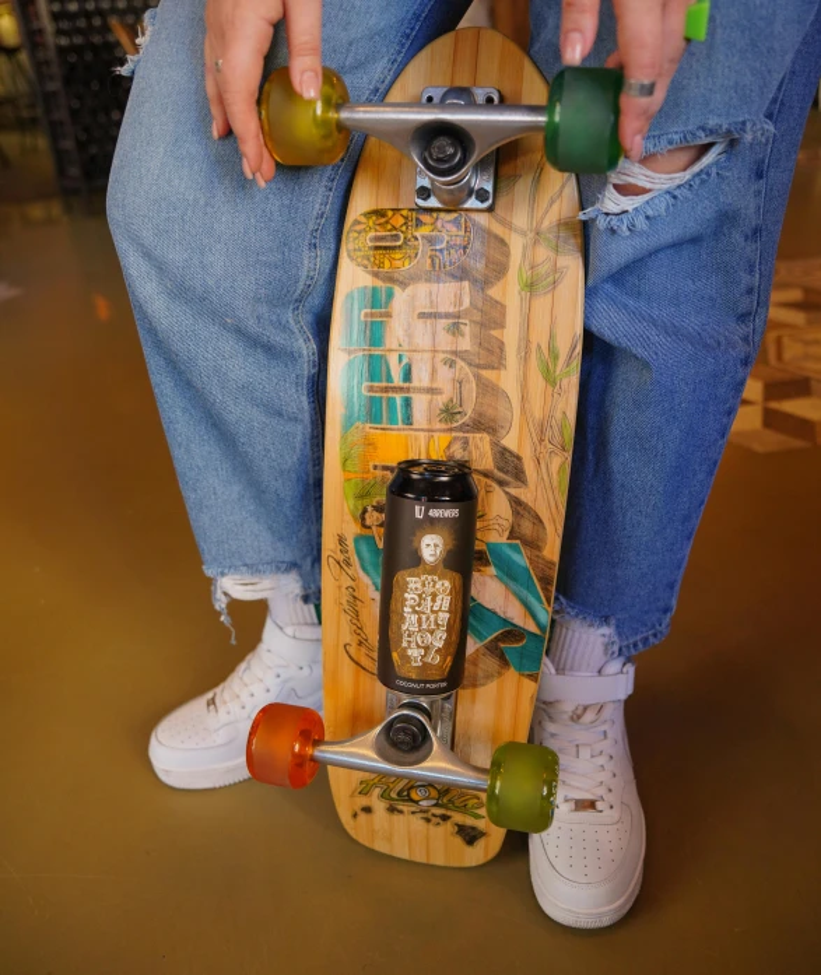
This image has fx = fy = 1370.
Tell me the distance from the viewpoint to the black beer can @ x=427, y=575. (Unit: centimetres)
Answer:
98.7
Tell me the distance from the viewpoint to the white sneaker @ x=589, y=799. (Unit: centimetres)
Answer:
115.9
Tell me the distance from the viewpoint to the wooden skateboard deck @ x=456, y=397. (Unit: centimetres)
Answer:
107.5
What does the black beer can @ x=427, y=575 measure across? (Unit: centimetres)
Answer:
6.3
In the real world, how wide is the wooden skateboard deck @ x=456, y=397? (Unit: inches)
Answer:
7.5
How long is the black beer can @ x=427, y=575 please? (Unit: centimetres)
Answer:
16.8
